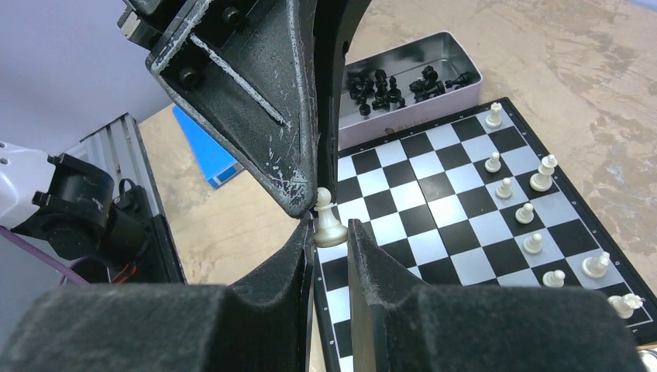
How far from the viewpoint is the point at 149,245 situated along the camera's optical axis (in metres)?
0.432

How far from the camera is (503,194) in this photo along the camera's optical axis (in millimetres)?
342

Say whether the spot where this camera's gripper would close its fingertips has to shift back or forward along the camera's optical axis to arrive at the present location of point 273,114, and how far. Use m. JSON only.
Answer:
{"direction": "back", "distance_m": 0.021}

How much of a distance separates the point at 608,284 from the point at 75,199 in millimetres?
499

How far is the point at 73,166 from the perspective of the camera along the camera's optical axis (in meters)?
0.343

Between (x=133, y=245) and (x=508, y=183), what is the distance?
434 millimetres

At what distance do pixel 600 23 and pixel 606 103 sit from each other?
14.8 cm

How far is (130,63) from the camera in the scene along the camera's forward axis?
56.0cm

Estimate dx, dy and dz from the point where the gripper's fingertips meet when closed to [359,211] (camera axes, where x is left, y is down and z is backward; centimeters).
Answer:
(-3.0, 0.7, -22.9)

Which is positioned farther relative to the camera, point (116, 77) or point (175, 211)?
point (116, 77)

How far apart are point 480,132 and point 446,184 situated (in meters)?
0.082

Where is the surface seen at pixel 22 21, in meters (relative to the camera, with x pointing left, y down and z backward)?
(0.428, -0.233, -0.458)

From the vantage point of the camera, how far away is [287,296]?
0.068 m

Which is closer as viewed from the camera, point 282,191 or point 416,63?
point 282,191

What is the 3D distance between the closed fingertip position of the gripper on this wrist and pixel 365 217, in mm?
227

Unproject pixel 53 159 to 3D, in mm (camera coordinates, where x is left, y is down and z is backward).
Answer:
(284, -32, -334)

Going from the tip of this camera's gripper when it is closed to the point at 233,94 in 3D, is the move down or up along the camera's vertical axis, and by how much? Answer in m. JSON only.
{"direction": "up", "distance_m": 0.054}

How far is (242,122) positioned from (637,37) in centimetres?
54.3

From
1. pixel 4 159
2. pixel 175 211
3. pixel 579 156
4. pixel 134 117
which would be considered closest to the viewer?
pixel 4 159

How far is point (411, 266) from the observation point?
333 mm

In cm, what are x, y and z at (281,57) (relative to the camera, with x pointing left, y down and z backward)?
(2.0, -5.1, -12.8)

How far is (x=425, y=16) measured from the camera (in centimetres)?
55.3

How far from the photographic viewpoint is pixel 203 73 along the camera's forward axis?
0.457 feet

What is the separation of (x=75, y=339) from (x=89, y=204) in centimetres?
38.6

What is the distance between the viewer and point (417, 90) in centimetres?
46.7

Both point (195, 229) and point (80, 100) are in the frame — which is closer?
point (195, 229)

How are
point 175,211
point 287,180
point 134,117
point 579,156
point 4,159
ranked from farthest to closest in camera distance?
1. point 134,117
2. point 175,211
3. point 579,156
4. point 4,159
5. point 287,180
